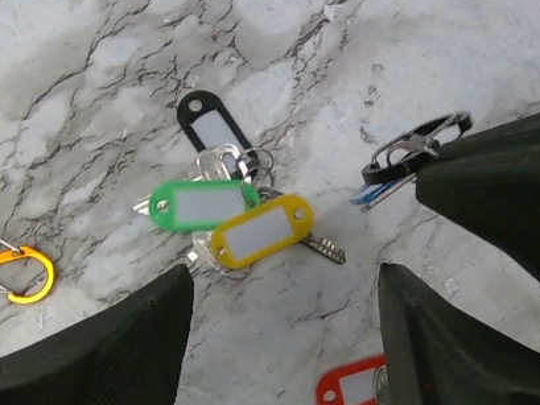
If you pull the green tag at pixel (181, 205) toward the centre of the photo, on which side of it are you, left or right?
Right
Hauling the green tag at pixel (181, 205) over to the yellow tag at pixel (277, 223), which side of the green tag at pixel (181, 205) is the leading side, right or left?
Right
